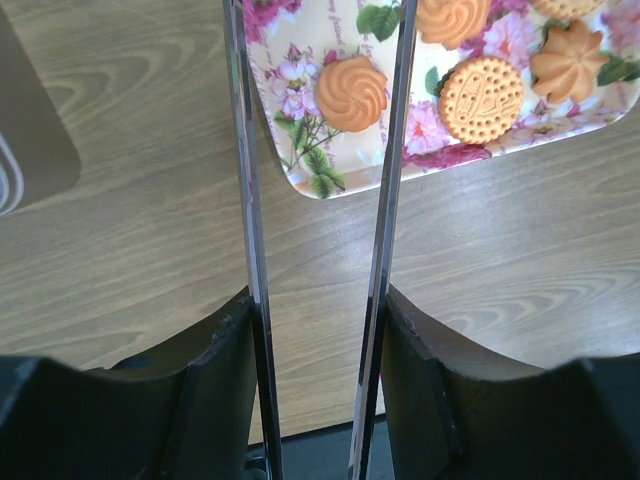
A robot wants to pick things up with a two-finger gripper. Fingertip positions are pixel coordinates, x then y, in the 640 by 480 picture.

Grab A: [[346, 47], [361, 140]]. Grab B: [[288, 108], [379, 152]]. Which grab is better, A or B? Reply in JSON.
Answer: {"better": "A", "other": "slips"}

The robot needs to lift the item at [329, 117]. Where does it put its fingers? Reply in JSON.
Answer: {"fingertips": [[292, 47], [405, 138]]}

